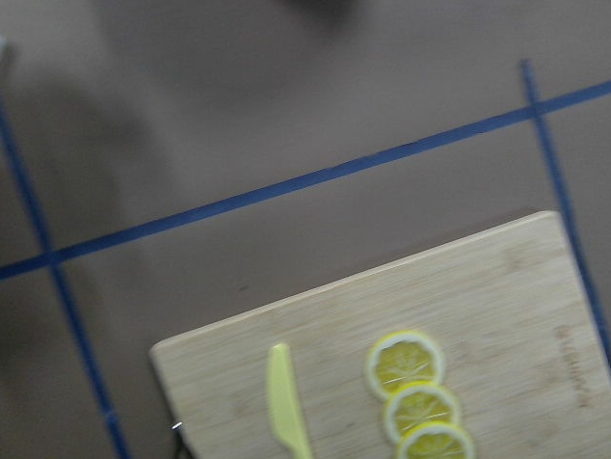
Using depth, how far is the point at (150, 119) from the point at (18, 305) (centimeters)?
18.3 centimetres

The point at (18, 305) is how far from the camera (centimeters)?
35.7 centimetres

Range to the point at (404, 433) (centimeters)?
34.8 centimetres

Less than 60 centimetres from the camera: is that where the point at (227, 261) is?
Yes

